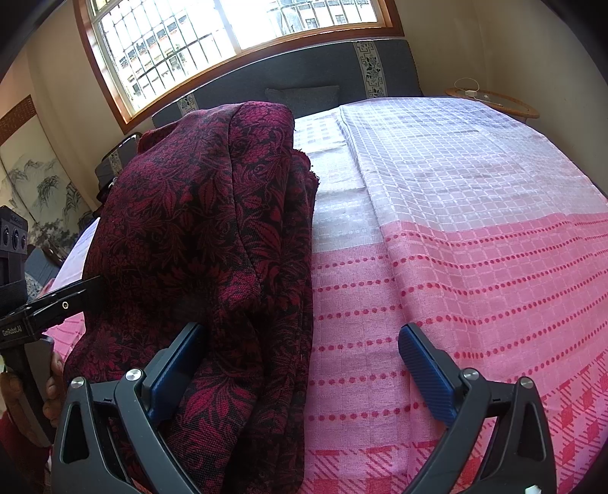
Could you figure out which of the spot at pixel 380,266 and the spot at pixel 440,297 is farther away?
the spot at pixel 380,266

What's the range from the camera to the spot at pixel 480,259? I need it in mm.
approximately 134 millimeters

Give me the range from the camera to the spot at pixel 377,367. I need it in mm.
approximately 116 millimeters

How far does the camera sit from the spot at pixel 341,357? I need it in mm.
approximately 126 millimeters

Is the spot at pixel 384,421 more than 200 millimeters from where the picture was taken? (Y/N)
N

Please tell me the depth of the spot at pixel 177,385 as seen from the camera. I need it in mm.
approximately 72 millimeters

